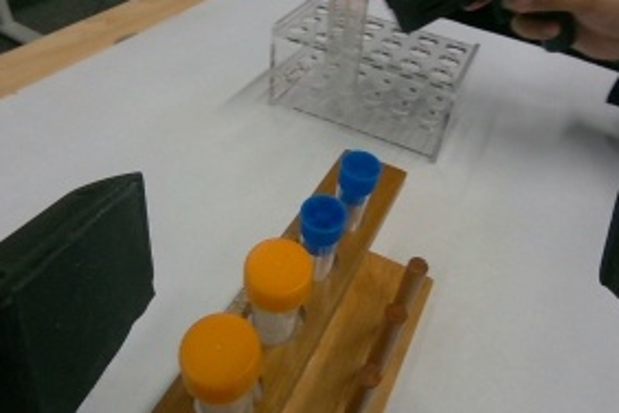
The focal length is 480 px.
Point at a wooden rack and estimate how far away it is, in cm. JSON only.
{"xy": [325, 385], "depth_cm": 22.9}
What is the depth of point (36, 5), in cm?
182.9
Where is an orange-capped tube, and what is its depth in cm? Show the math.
Location: (220, 345)
Opposite edges: (182, 377), (260, 362)
Apparent size = √((260 - 182)² + (377 - 362)²) = 79 px
Actual size ≈ 1.9 cm
Depth = focal length · actual size / apparent size = 480 · 1.9 / 79 = 11.5 cm
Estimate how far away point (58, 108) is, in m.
0.386
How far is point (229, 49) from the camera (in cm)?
48.9
